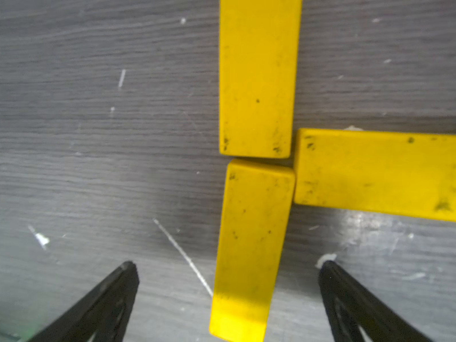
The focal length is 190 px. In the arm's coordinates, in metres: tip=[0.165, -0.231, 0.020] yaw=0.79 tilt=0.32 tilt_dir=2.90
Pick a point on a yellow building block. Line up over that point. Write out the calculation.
Yellow building block: pixel (258, 193)
Where the gripper would land: (223, 273)
Gap right in the image ≈ 0.016 m
Gap up in the image ≈ 0.042 m
Image right, in the arm's axes = (cos(yaw), sin(yaw)) = (cos(0.79), sin(0.79)) = (0.704, 0.710)
Image up, in the arm's axes = (-sin(yaw), cos(yaw)) = (-0.710, 0.704)
Move = gap right * image right + gap up * image up = 0.016 * (0.704, 0.710) + 0.042 * (-0.710, 0.704) = (-0.019, 0.041) m
Goal = tip + move = (0.165, -0.231) + (-0.019, 0.041) = (0.146, -0.190) m
Length of the move = sqrt((-0.019)^2 + 0.041^2) = 0.045 m
Lined up to begin with (within 0.02 m)? 0.045 >= 0.02, so no
